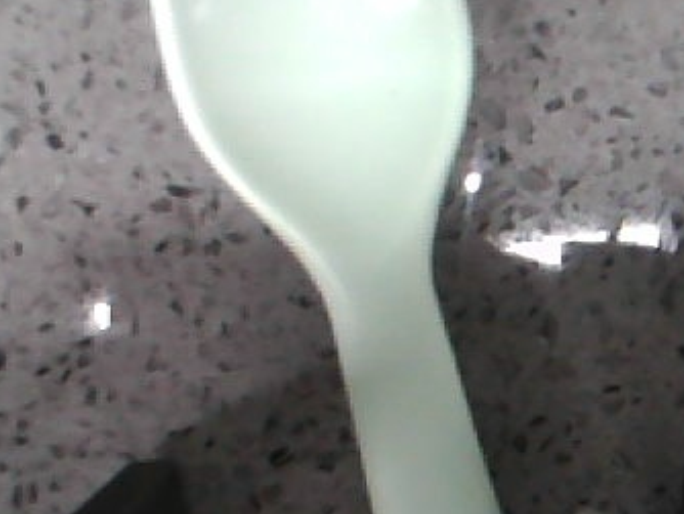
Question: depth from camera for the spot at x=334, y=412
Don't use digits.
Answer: Thirteen centimetres.

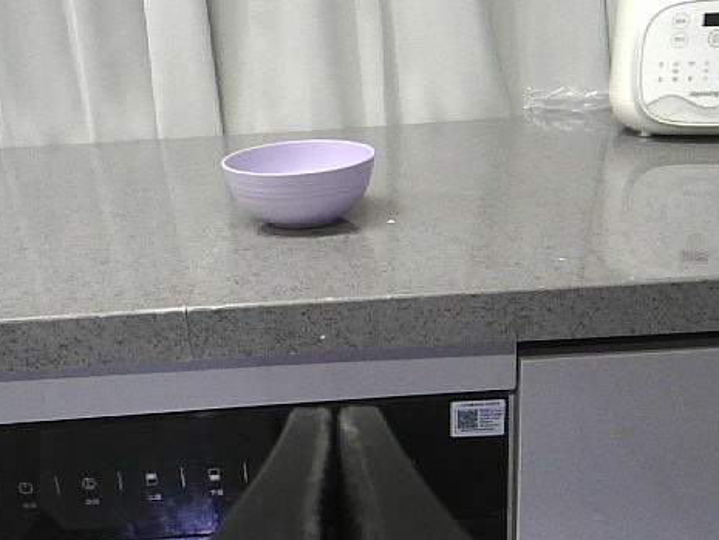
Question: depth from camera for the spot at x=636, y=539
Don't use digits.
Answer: Sixty-one centimetres.

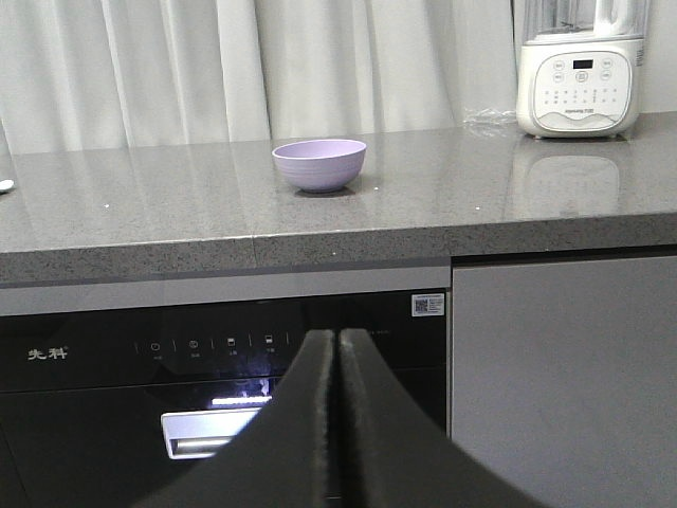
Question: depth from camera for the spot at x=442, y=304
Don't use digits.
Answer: Sixty-five centimetres.

